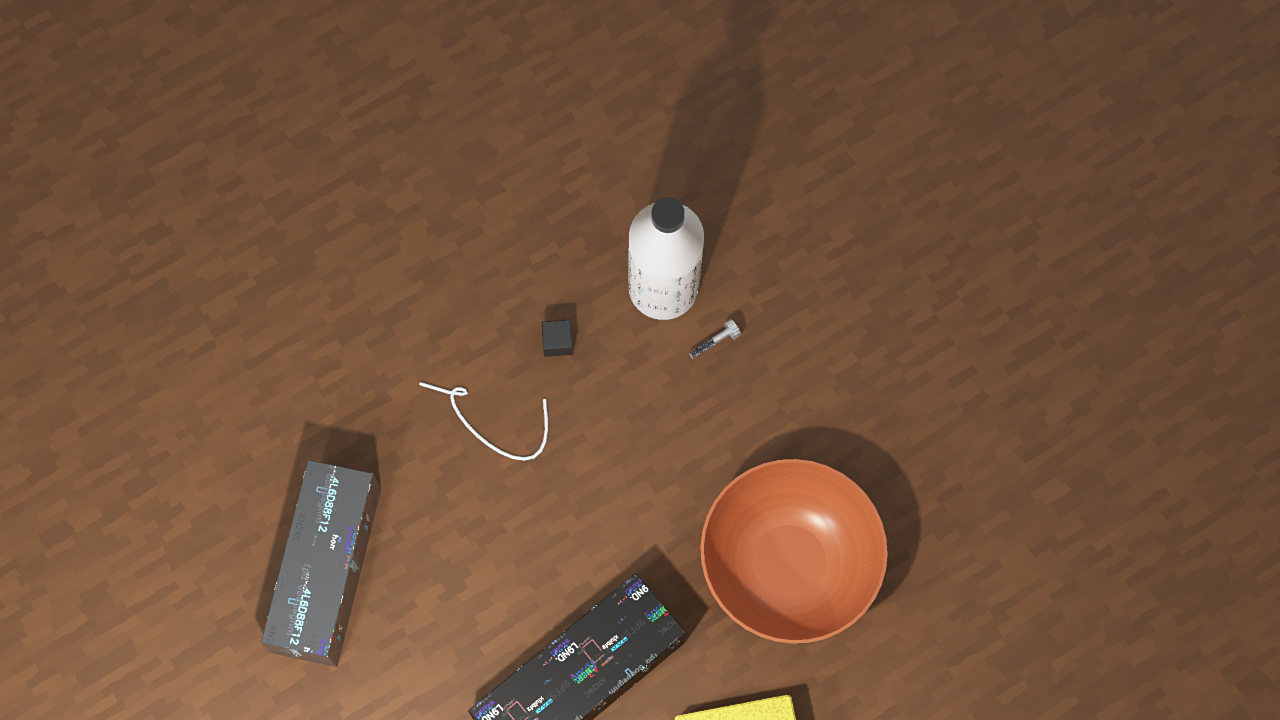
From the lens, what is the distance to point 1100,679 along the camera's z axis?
207.9 cm

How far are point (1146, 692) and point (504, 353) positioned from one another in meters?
0.70

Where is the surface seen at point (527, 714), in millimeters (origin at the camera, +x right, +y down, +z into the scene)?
(-102, 323, 1998)

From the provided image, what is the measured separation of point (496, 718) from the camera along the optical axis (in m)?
2.00

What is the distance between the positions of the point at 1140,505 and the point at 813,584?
328 millimetres

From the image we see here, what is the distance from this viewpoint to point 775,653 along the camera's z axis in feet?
6.83

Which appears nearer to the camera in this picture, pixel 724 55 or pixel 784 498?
pixel 784 498

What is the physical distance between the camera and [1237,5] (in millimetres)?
2269

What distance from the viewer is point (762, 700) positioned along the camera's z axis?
2.03m

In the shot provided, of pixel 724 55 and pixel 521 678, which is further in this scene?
pixel 724 55

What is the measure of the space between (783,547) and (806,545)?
2.2cm

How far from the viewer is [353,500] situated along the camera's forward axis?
204.6cm

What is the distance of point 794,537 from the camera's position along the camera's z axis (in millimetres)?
2110

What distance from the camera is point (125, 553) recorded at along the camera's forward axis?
210.4cm

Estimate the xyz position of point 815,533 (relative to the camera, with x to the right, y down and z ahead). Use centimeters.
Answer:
(16.9, 16.7, 211.0)

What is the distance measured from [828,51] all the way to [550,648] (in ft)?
2.25
